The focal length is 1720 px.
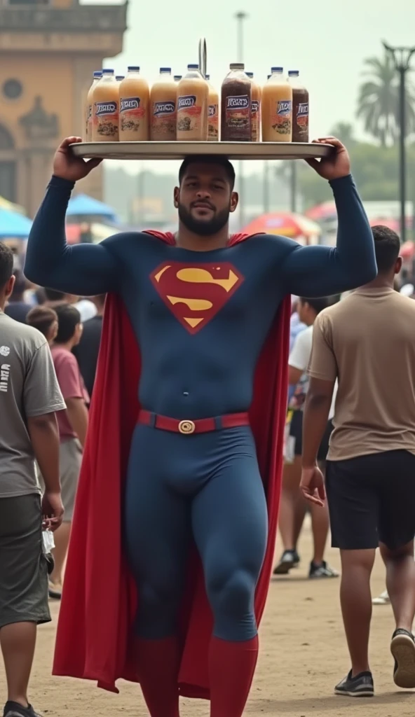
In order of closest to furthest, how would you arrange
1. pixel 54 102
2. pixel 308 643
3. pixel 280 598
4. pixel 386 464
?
pixel 386 464
pixel 308 643
pixel 280 598
pixel 54 102

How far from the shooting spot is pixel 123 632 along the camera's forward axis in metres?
6.00

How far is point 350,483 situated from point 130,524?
170 cm

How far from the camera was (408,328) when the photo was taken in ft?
24.3

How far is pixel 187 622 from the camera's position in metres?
6.15

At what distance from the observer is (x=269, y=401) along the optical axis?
611cm

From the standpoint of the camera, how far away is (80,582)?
6.08m

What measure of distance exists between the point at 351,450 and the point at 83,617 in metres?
1.73

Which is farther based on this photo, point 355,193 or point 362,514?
point 362,514

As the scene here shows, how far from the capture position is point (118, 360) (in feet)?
20.1

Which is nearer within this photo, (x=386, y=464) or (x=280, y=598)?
(x=386, y=464)

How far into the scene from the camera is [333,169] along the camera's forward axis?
5.80 m

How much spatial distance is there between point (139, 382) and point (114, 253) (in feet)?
1.52

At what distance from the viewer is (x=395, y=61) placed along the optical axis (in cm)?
2959

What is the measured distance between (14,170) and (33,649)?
55.4 m

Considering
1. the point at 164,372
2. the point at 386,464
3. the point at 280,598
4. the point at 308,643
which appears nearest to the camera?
the point at 164,372

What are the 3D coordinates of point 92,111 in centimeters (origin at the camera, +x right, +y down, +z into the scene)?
(-39, -84, 586)

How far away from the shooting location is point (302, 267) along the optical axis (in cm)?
591

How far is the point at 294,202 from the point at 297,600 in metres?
55.1

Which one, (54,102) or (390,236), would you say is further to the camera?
(54,102)

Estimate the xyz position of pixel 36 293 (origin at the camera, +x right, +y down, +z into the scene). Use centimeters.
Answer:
(-156, -59, 1571)

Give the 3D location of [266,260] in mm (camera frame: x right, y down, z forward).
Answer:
(203, -338, 5941)

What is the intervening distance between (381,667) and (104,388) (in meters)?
2.70
